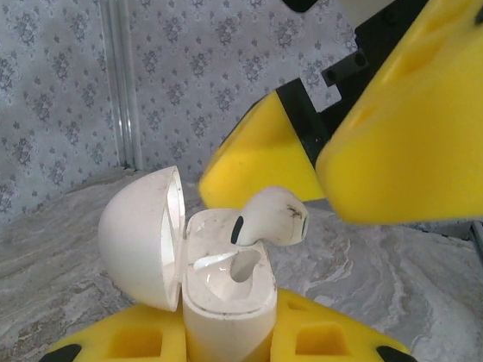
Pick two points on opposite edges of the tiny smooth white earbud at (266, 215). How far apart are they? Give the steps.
Physical size ≈ 1.5 cm
Endpoints: (239, 216), (307, 215)
Apparent size = √((307 − 239)² + (216 − 215)²) = 68 px
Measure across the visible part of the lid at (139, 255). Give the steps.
Physical size ≈ 2.6 cm
Endpoints: (136, 299), (145, 176)
Apparent size = √((145 − 136)² + (299 − 176)²) = 123 px
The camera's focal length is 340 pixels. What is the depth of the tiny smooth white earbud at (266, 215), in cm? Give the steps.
Depth = focal length × physical size / apparent size = 340 × 1.5 / 68 = 7.5 cm
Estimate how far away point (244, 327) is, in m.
0.062
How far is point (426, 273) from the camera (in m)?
0.466
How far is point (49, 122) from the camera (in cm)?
62.7
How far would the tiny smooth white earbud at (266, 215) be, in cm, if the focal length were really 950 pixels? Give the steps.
Depth = focal length × physical size / apparent size = 950 × 1.5 / 68 = 21.0 cm
